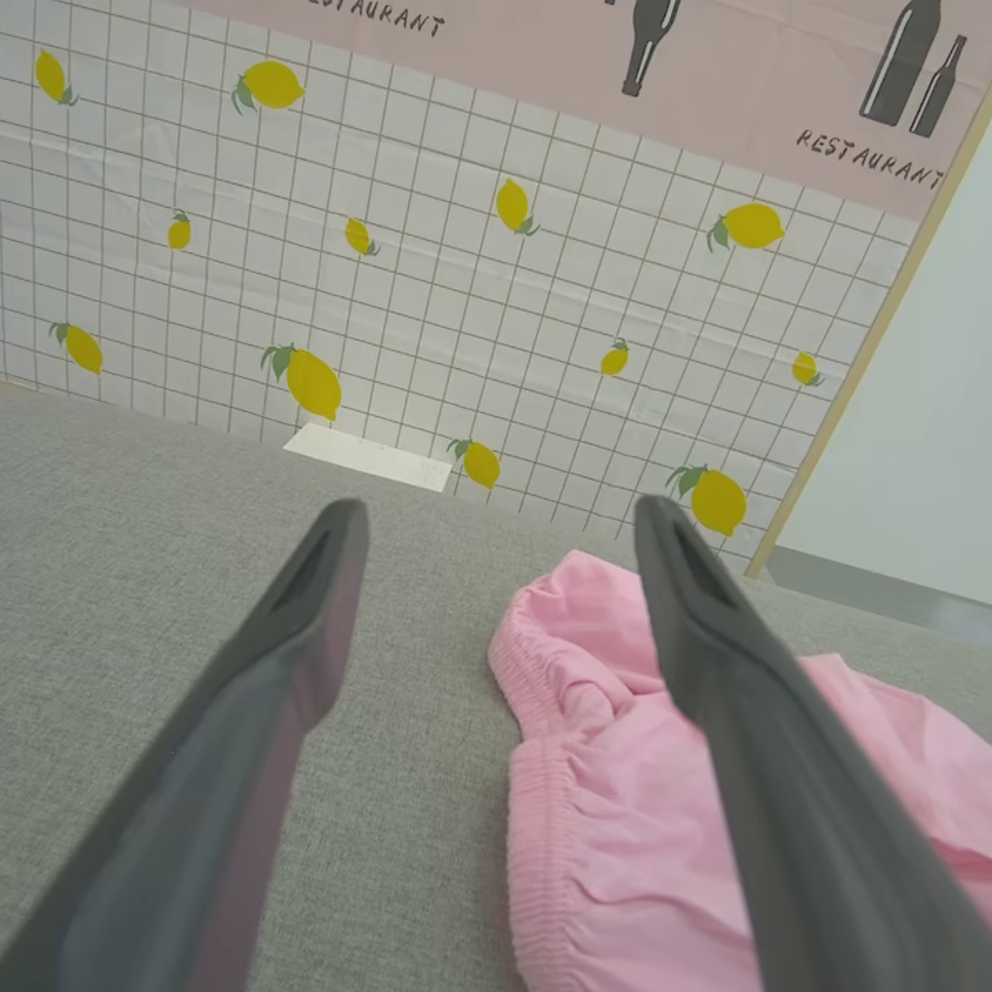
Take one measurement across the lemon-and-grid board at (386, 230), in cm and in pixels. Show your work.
Actual size ≈ 46.2 cm
Edge pixels: (335, 428), (428, 75)
Apparent size = sqrt((428 - 335)^2 + (428 - 75)^2) = 365 px
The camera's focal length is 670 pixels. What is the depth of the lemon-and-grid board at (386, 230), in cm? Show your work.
Depth = focal length * actual size / apparent size = 670 * 46.2 / 365 = 84.8 cm
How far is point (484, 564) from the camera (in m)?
0.372
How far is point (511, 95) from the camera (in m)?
0.755
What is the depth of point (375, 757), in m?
0.240
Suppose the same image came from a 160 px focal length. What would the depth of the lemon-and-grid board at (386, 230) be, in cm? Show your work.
Depth = focal length * actual size / apparent size = 160 * 46.2 / 365 = 20.3 cm
